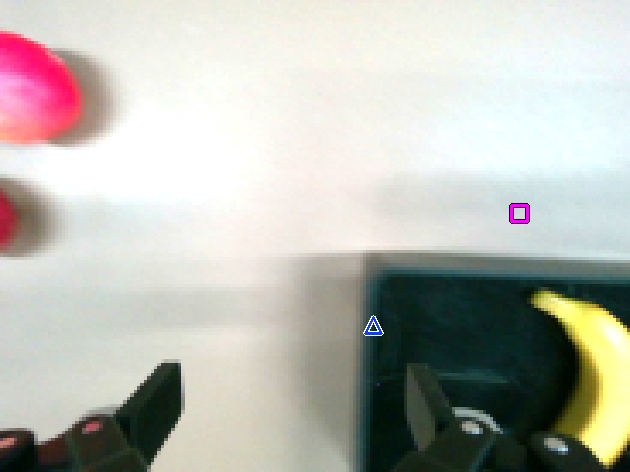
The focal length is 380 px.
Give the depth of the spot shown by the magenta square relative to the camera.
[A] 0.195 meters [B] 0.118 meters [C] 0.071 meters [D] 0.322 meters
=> D
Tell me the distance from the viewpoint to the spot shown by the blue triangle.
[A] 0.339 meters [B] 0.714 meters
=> A
